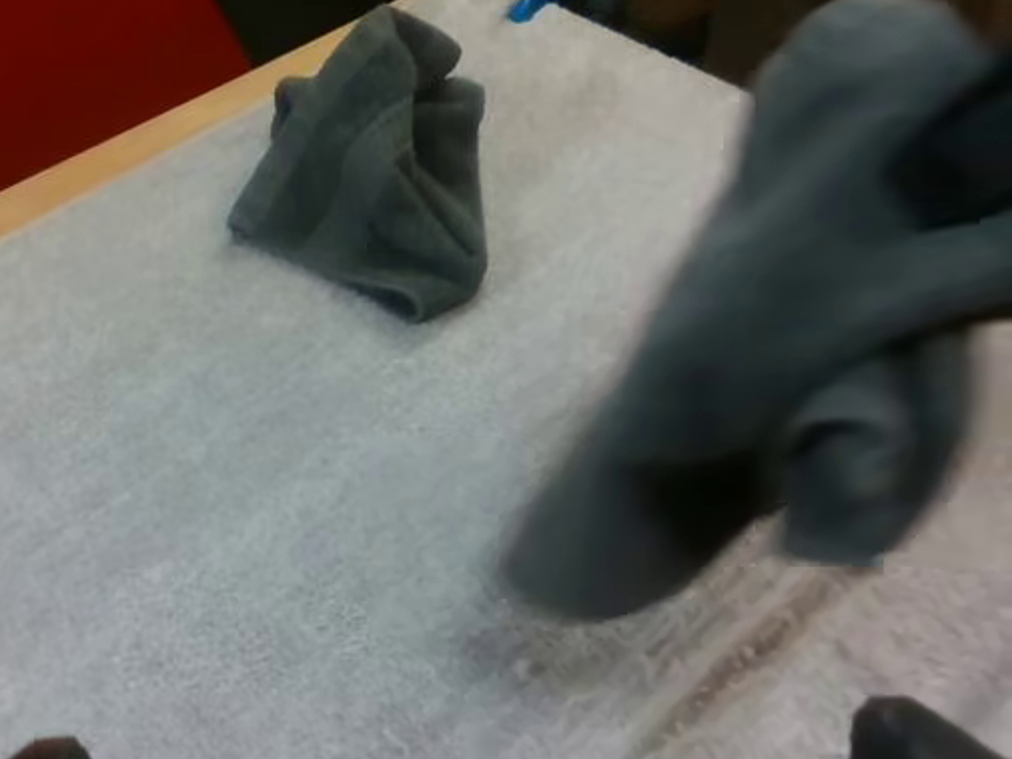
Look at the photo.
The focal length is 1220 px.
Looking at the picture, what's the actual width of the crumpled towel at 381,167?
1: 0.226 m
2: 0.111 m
2: 0.111 m
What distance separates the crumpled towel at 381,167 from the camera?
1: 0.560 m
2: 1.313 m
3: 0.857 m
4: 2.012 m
1: 0.560 m
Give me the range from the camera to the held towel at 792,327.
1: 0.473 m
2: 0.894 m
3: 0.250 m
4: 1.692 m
3: 0.250 m
